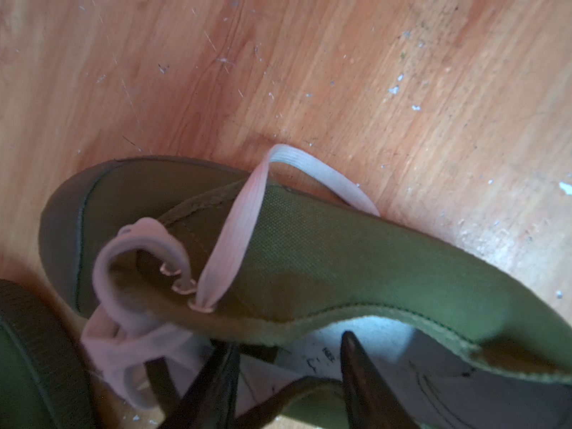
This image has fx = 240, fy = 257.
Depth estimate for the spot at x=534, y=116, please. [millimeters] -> Roughly 114 mm.
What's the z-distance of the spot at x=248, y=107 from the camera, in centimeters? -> It's 14 cm away.
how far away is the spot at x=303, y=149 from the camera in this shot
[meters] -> 0.14 m or so.
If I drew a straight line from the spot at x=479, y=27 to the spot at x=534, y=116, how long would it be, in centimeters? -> My estimate is 5 cm.
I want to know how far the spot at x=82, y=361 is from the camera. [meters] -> I'd estimate 0.19 m.
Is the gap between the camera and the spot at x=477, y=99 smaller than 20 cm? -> Yes.
